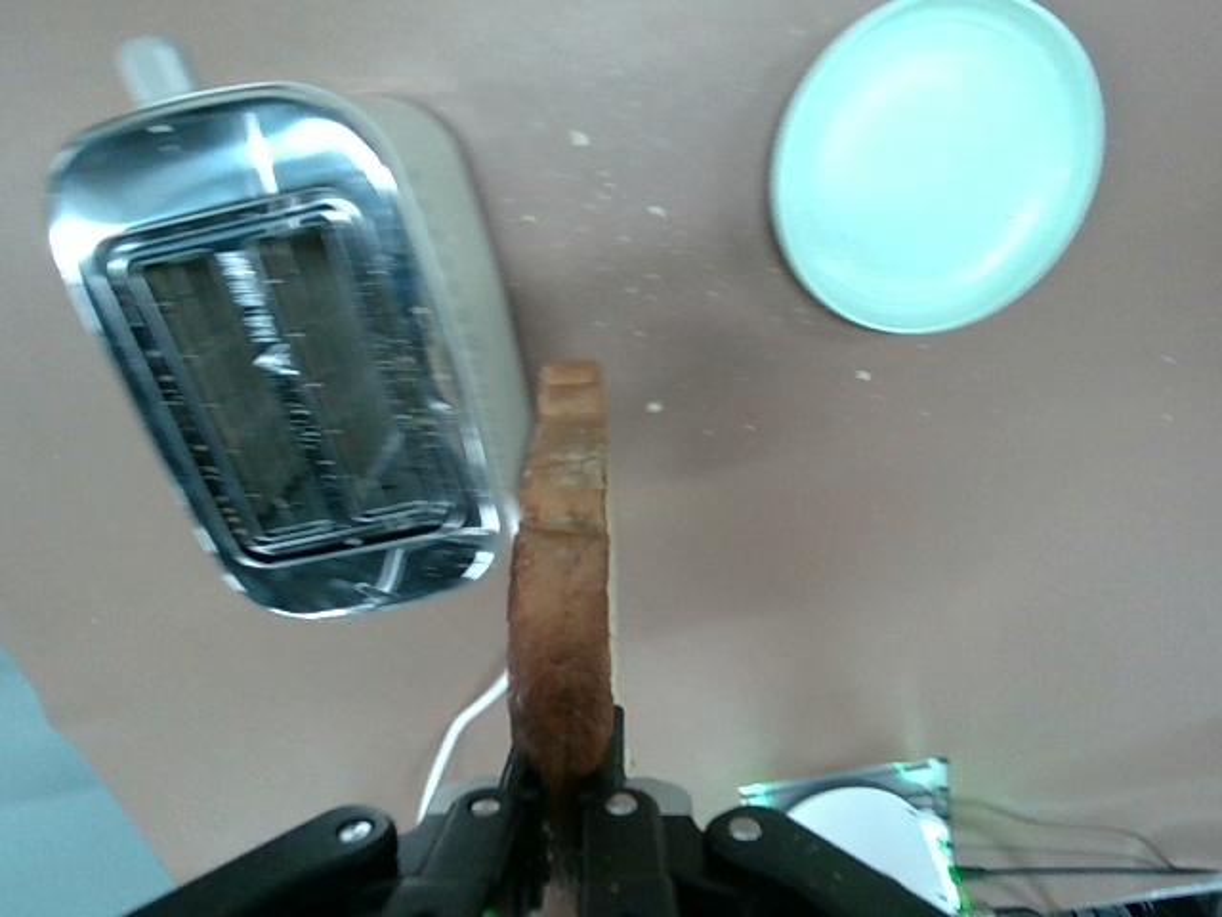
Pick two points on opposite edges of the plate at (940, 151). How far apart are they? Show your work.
Physical span ≈ 20.4 cm
Edges: (772, 167), (1100, 167)
Span in pixels = 1100 − 772 = 328 px
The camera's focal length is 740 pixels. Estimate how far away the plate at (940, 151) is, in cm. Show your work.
Depth = focal length × physical span / span in pixels = 740 × 20.4 / 328 = 46.0 cm
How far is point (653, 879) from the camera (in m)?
0.092
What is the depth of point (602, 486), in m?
0.141
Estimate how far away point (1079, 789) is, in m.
0.706
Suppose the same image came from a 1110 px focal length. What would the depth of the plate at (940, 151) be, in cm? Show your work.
Depth = focal length × physical span / span in pixels = 1110 × 20.4 / 328 = 69.0 cm
